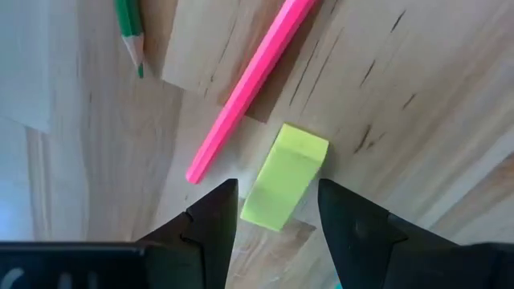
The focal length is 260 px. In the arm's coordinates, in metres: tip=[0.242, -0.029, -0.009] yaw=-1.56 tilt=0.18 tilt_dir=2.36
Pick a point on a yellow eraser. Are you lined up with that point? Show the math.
Yellow eraser: pixel (284, 177)
Where the gripper would land: (282, 191)
Error right in the picture ≈ 0.000 m
Error up in the picture ≈ 0.007 m
Picture right, in the arm's axes = (cos(yaw), sin(yaw)) = (cos(-1.56), sin(-1.56)) = (0.011, -1.000)
Picture up, in the arm's axes = (-sin(yaw), cos(yaw)) = (1.000, 0.011)
Move = error right × picture right + error up × picture up = 0.000 × (0.011, -1.000) + 0.007 × (1.000, 0.011) = (0.007, 0.000) m
New position = tip + move = (0.242, -0.029) + (0.007, 0.000) = (0.249, -0.029) m
Length of the move = √(0.007² + 0.000²) = 0.007 m
Lined up (within 0.02 m)? 0.007 < 0.02, so yes
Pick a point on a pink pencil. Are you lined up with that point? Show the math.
Pink pencil: pixel (250, 84)
Where the gripper would land: (282, 191)
Error right in the picture ≈ -0.014 m
Error up in the picture ≈ 0.044 m
Picture right, in the arm's axes = (cos(yaw), sin(yaw)) = (cos(-1.56), sin(-1.56)) = (0.011, -1.000)
Picture up, in the arm's axes = (-sin(yaw), cos(yaw)) = (1.000, 0.011)
Move = error right × picture right + error up × picture up = -0.014 × (0.011, -1.000) + 0.044 × (1.000, 0.011) = (0.044, 0.014) m
New position = tip + move = (0.242, -0.029) + (0.044, 0.014) = (0.286, -0.015) m
Length of the move = √(0.044² + 0.014²) = 0.046 m
Lined up (within 0.02 m)? 0.046 ≥ 0.02, so no
